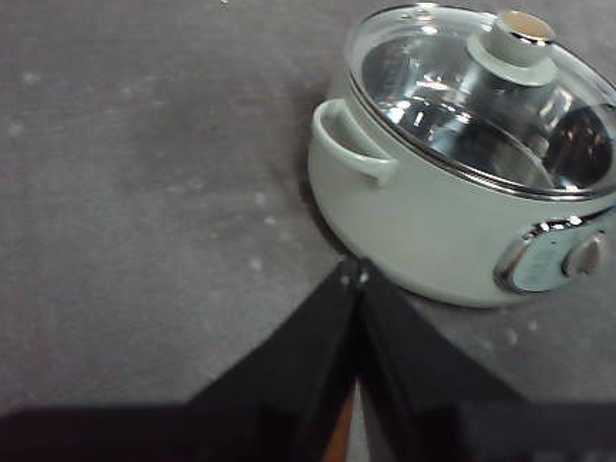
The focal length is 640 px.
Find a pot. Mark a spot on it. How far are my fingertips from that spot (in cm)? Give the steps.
Where the fingertips would meet: at (354, 280), depth ~ 13.3 cm
Pot: at (437, 213), depth ~ 42.3 cm
Ahead = object depth - fingertip depth = 42.3 - 13.3 = 29.0 cm
Right of the fingertips ~ 5.4 cm
Down from the fingertips ~ 1.5 cm
Straight-line distance = sqrt(ahead**2 + right**2 + down**2) = sqrt(29.0**2 + 5.4**2 + 1.5**2) = 29.5 cm
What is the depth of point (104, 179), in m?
0.505
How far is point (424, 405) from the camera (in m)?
0.076
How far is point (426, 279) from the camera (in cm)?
45.9
